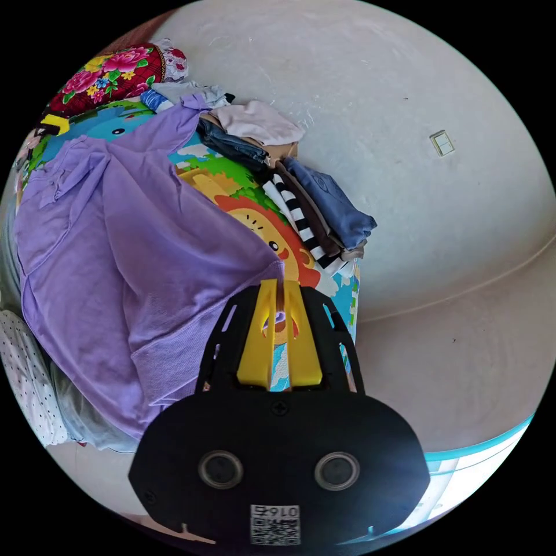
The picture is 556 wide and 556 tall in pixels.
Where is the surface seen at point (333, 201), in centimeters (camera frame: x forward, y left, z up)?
(56.4, -21.1, 31.1)

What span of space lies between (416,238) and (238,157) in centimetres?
111.4

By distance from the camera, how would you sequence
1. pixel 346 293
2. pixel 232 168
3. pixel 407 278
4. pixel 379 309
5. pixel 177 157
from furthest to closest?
pixel 379 309
pixel 407 278
pixel 346 293
pixel 232 168
pixel 177 157

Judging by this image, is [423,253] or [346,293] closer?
[346,293]

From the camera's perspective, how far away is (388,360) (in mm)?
1167

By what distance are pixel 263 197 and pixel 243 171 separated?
0.490 feet

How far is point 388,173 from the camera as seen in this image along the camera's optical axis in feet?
2.074

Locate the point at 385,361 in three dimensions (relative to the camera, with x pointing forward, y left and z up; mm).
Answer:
(1186, -958, -711)

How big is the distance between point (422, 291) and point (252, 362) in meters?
1.592

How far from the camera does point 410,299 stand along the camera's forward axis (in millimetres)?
1181

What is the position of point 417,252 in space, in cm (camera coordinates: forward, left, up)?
(87.5, -95.3, 21.0)

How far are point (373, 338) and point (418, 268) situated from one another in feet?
2.742

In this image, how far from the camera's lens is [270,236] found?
0.492 meters

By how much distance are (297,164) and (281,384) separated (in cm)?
71.6

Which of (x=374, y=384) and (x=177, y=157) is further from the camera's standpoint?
(x=374, y=384)

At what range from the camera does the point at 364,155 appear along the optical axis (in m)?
0.622

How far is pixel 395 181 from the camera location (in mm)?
647

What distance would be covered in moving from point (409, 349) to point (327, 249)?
129.8cm

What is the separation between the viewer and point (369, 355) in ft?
4.434

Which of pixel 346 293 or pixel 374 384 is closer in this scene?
pixel 346 293

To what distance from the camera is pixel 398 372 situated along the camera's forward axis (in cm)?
102.1

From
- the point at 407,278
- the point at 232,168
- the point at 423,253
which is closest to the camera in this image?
the point at 232,168

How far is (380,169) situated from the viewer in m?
0.638
